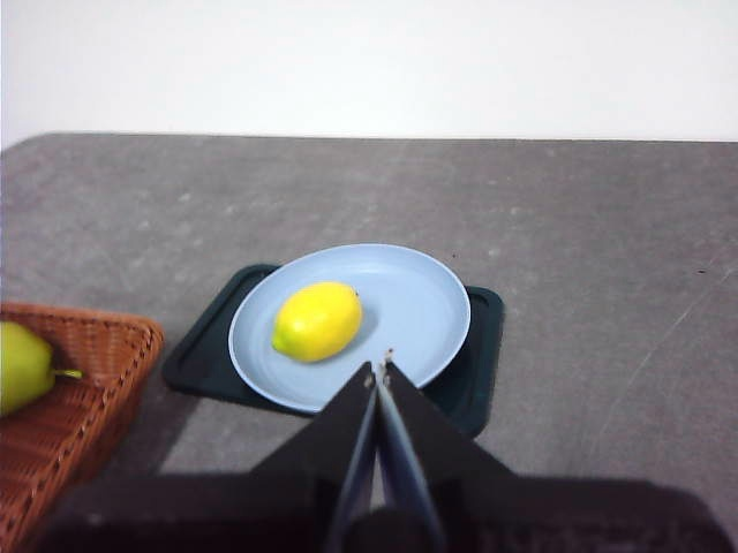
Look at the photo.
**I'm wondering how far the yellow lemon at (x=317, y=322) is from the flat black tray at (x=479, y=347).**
About 13.4 cm.

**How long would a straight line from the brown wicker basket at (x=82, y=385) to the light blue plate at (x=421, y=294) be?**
About 29.4 cm.

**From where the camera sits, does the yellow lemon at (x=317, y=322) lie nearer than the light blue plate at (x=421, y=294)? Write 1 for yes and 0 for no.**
1

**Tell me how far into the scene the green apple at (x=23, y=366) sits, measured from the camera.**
About 38.6 cm.

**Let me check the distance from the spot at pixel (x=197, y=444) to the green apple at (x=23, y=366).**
About 14.1 cm.

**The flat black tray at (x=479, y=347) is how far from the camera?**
About 42.4 cm.

